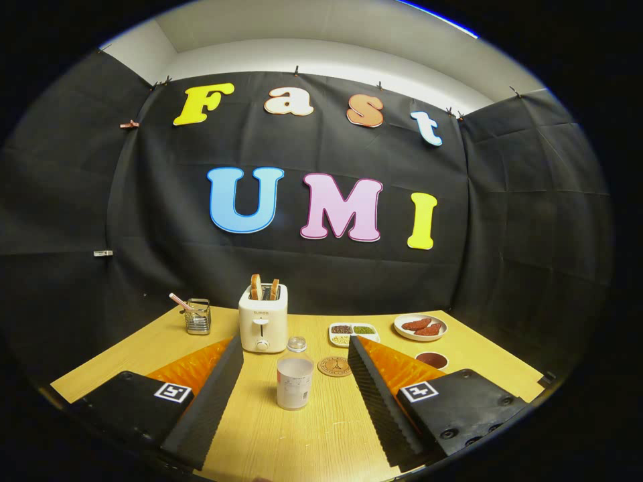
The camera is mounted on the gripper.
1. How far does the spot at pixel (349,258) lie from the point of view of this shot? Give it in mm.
Estimated at 912 millimetres.
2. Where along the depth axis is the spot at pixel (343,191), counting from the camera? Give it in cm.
I'd estimate 90.9 centimetres.
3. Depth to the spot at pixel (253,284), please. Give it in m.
Approximately 0.552 metres.
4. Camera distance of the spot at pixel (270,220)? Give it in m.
It's roughly 0.841 metres from the lens.
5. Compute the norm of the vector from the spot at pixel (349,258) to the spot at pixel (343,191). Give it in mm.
About 322 millimetres, straight-line.
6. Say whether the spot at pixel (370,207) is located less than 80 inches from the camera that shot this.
yes
